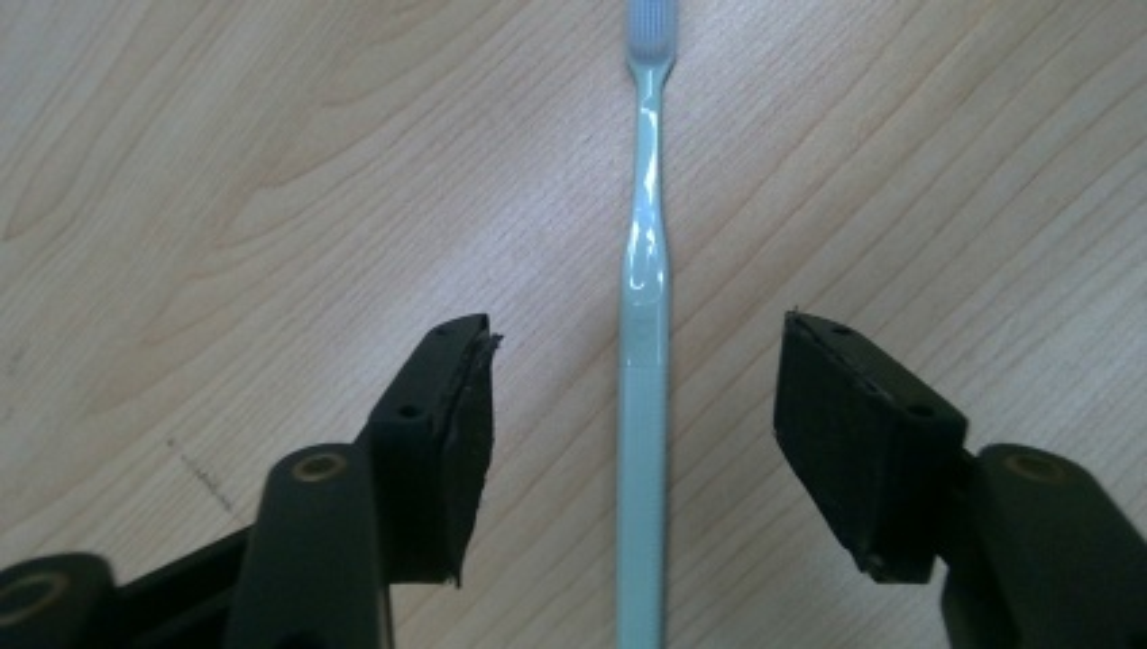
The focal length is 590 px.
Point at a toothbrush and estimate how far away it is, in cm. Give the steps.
Position in the image: (645, 309)
Edge pixels: (619, 323), (668, 324)
Span in pixels = √((668 - 619)² + (324 - 323)²) = 49 px
Physical span ≈ 1.3 cm
Depth = focal length × physical span / span in pixels = 590 × 1.3 / 49 = 15.7 cm
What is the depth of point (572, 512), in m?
0.17
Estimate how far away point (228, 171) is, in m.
0.17
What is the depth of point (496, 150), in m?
0.16
